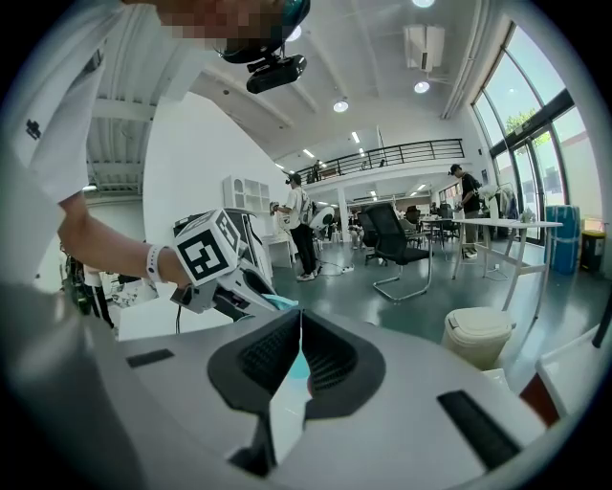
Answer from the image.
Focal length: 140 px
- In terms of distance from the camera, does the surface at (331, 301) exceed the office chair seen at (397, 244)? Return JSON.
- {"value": true}
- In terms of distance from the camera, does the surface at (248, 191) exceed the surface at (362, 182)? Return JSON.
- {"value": false}
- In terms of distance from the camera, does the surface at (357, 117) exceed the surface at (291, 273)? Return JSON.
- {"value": true}
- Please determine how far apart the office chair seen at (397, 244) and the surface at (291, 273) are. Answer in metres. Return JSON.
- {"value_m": 1.85}
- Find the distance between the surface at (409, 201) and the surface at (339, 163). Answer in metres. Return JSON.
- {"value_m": 3.76}
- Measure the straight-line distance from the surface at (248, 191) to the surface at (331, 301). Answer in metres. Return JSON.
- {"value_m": 2.33}
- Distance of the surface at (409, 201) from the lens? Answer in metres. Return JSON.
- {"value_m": 5.84}
